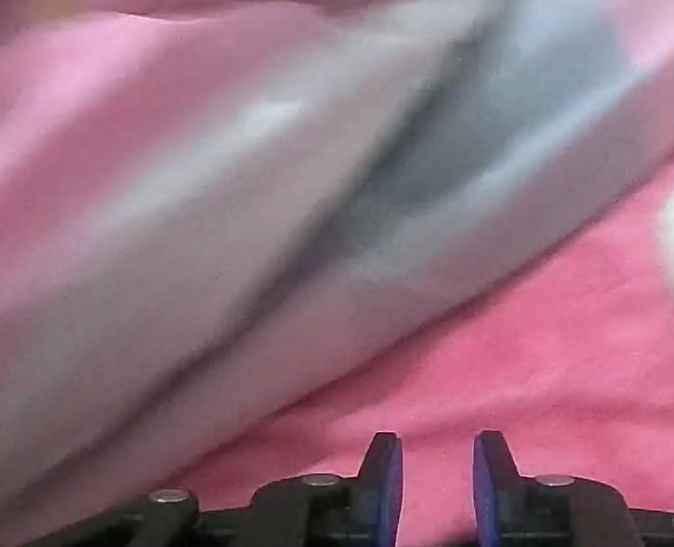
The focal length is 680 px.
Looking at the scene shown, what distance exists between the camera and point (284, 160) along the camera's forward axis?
0.236 metres

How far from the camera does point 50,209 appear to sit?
0.614 ft

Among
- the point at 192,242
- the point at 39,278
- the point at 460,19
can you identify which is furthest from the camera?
the point at 460,19

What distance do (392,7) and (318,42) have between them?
4.0 cm

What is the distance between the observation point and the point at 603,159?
257 millimetres

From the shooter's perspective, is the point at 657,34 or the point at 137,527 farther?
the point at 657,34

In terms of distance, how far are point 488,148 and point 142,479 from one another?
0.577ft

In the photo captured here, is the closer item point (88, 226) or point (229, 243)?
point (88, 226)

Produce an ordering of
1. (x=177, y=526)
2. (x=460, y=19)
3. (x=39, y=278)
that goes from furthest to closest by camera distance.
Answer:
1. (x=460, y=19)
2. (x=39, y=278)
3. (x=177, y=526)

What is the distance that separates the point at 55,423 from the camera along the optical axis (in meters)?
0.220

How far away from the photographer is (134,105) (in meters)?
0.197

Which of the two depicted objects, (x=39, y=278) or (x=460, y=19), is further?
(x=460, y=19)

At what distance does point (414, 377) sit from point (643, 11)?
185mm

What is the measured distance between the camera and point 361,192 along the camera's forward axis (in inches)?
9.77

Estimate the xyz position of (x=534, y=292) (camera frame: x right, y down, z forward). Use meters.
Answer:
(0.065, 0.006, 0.223)

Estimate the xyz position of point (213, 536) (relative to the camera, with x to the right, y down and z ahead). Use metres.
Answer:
(-0.017, 0.034, 0.085)

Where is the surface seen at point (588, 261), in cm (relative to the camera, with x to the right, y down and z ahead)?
(8.3, -0.4, 22.2)

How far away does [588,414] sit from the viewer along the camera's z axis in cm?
17.7

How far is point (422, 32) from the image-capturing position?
259 millimetres

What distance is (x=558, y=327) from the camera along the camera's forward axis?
0.206 m

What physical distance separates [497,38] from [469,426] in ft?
0.504

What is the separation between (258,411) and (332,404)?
0.029m
